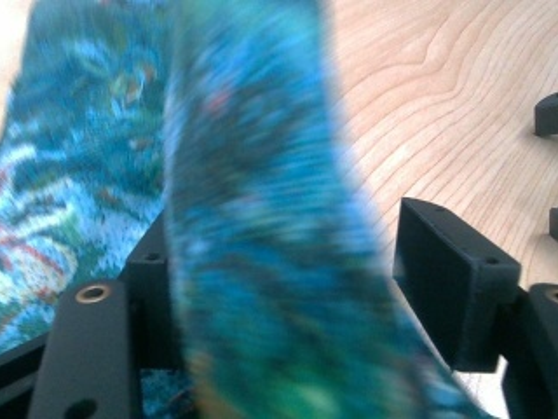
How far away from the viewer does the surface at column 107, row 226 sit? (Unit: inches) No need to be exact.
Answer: Approx. 5in.
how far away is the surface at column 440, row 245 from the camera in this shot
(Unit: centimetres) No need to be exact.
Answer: Approx. 8cm.
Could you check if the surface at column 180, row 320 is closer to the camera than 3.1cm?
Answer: No.
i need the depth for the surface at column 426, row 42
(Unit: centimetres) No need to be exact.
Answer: Approx. 24cm.
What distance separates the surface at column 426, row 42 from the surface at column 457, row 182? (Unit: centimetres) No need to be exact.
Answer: Approx. 11cm.
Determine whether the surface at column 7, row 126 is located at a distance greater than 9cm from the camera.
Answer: Yes.
